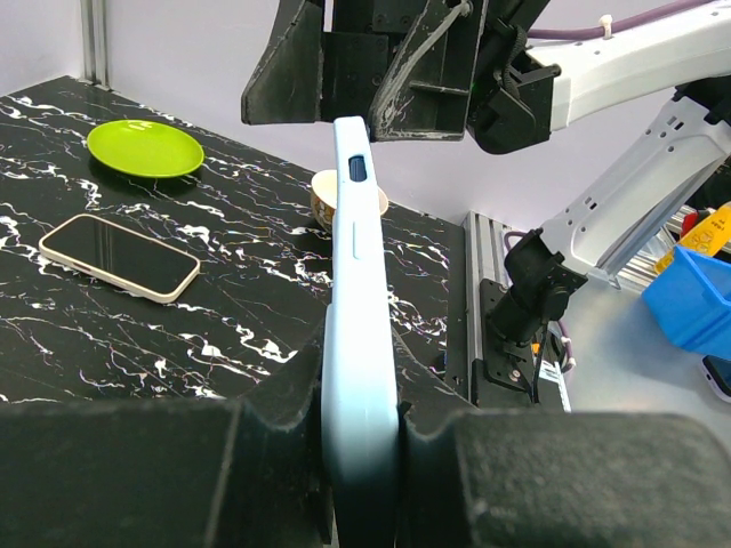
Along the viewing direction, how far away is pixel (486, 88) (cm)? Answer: Roughly 32.8 cm
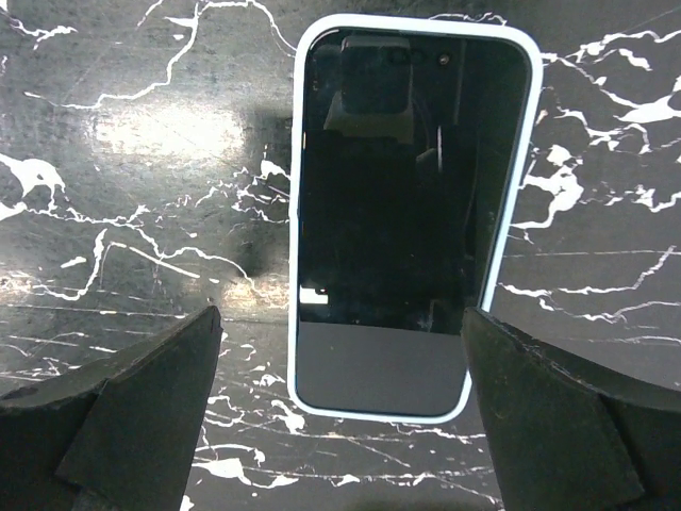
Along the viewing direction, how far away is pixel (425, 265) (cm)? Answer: Roughly 15.3 cm
